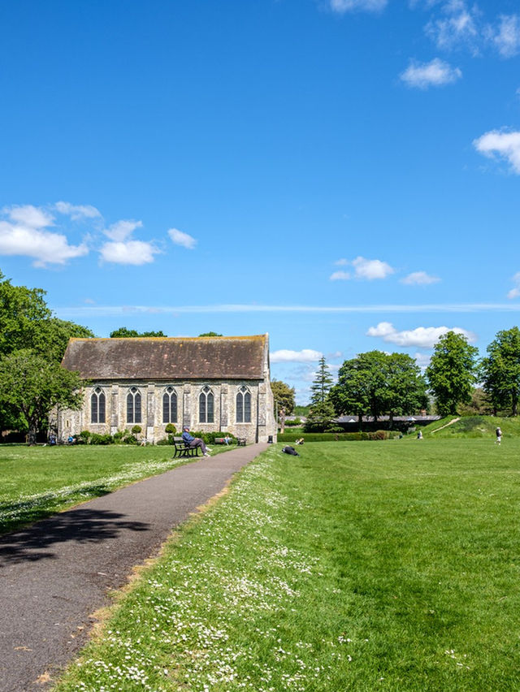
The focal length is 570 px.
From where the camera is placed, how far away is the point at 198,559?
9.80 metres

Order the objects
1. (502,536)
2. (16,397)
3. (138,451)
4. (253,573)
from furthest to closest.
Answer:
1. (16,397)
2. (138,451)
3. (502,536)
4. (253,573)

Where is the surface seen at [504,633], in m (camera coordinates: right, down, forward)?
(3.58, 4.20, 8.32)

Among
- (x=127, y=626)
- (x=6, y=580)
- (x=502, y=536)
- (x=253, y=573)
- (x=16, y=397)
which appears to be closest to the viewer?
(x=127, y=626)

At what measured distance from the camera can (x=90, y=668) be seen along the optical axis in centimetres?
567

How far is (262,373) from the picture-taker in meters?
59.8

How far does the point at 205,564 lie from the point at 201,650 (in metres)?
3.01

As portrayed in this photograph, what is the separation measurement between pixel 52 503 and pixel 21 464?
665 inches

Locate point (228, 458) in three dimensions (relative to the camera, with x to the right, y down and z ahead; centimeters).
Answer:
(-174, 626, 3162)

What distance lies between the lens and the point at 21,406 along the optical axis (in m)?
55.0

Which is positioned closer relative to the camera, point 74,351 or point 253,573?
point 253,573

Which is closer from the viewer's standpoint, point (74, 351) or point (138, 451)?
point (138, 451)

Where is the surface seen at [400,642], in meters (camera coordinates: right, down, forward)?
(2.00, 4.21, 8.07)

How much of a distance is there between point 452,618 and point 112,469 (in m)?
19.6

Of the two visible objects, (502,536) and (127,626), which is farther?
(502,536)

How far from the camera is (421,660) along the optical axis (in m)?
7.56

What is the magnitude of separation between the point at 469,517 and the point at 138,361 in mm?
51138

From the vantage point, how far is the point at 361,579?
10.8 metres

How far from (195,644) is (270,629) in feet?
4.32

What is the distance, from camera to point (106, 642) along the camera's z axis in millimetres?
6270

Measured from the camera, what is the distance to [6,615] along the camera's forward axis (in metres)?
6.69

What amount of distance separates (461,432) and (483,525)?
5591cm

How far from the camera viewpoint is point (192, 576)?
29.2 feet
